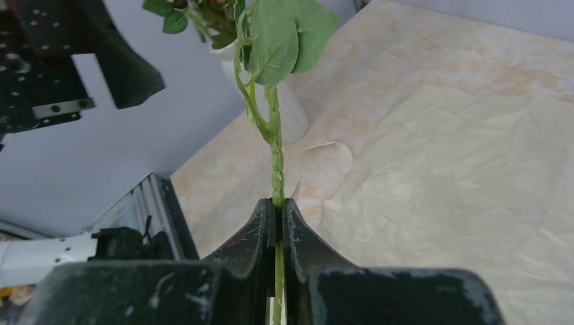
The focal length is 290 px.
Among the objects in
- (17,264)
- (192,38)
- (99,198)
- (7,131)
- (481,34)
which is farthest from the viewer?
(99,198)

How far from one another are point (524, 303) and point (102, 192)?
857 mm

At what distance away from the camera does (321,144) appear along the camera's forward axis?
22.36 inches

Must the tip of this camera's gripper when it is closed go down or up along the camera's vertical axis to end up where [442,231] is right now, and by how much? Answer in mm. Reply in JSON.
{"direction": "down", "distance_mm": 69}

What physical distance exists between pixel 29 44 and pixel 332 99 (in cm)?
50.1

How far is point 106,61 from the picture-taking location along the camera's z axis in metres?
0.24

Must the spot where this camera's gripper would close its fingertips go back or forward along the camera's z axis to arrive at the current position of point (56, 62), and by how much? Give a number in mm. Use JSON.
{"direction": "forward", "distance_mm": 80}

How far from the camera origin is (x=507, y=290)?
0.33m

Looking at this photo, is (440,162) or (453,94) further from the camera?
(453,94)

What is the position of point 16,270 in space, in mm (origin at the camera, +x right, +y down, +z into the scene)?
(-385, 151, 412)

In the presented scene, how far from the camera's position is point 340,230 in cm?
45.2

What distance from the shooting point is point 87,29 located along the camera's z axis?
0.765 feet

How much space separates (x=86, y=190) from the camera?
0.72m

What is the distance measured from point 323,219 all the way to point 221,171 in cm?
29.1

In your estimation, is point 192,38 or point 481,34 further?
point 192,38

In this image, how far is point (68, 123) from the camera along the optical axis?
0.62m

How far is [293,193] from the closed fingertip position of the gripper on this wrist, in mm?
391

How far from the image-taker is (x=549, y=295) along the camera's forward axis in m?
0.31

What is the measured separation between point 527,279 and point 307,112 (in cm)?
45.4

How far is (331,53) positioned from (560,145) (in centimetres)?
48.2

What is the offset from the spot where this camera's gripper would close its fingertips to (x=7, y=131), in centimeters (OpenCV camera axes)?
(-19.3, -4.4, 5.4)

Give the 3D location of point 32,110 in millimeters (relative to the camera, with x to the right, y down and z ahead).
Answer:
(-189, -41, 215)

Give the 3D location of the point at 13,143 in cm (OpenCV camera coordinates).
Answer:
(-56.0, -4.4, 59.2)

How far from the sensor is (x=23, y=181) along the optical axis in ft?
2.10

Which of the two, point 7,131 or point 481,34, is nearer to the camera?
point 7,131

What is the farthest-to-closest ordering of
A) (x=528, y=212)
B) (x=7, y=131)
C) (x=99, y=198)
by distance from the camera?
(x=99, y=198), (x=528, y=212), (x=7, y=131)

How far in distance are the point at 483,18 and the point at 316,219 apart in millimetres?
494
